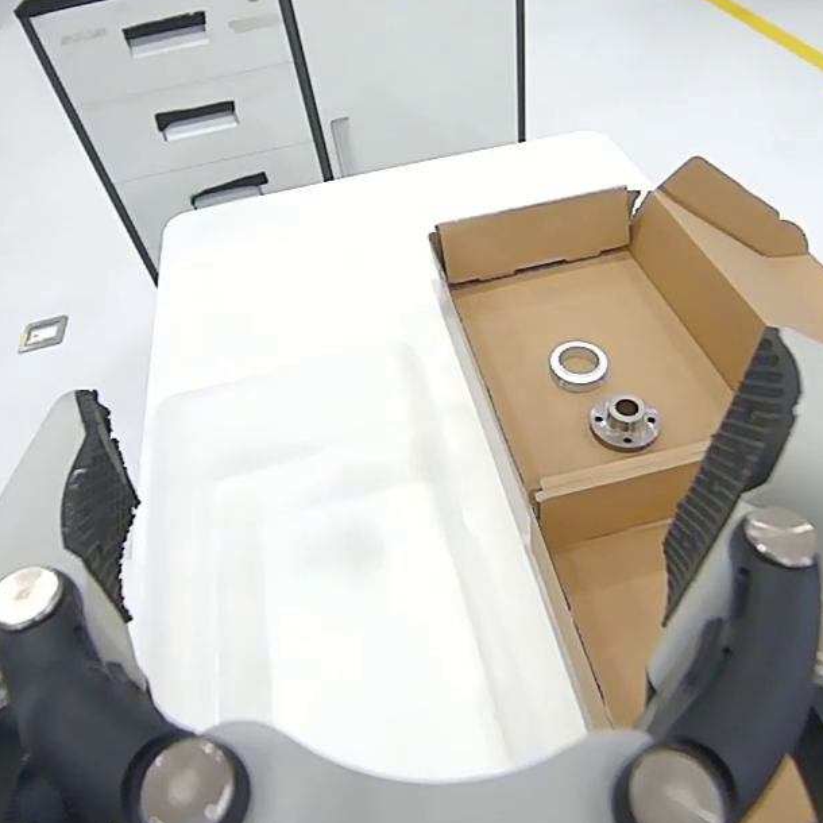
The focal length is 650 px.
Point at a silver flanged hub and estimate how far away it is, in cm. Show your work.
Location: (625, 424)
Edges: (590, 422), (659, 422)
Apparent size = 659 - 590 = 69 px
Real size ≈ 5.6 cm
Distance from the camera = focal length * real size / apparent size = 650 * 5.6 / 69 = 52.8 cm
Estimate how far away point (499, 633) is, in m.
0.428
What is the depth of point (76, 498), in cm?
9.6
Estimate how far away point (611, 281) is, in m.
0.665
